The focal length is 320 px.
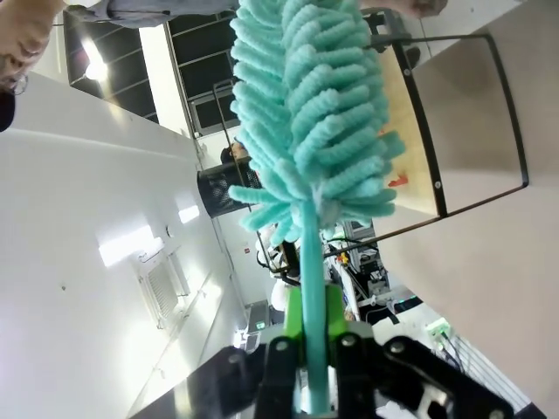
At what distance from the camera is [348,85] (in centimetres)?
12.6

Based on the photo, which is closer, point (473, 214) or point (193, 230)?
point (473, 214)

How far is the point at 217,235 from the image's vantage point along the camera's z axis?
6081mm

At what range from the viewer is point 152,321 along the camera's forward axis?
272.8 centimetres

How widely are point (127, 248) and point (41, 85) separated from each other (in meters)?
1.59

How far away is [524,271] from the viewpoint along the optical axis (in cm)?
36.3

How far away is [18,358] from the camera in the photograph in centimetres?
113.0

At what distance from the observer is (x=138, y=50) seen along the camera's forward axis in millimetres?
5354

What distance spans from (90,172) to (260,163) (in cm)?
267.1

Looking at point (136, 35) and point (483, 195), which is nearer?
point (483, 195)

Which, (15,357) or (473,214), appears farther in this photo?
(15,357)

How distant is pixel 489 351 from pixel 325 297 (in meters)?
0.59

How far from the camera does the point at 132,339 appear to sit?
7.527ft

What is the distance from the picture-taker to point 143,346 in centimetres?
242.5

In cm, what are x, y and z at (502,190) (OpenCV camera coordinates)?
(34.2, -4.0, 38.4)

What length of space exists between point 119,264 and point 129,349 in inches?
28.47

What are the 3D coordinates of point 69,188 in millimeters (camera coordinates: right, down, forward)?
(-1485, -212, 1995)
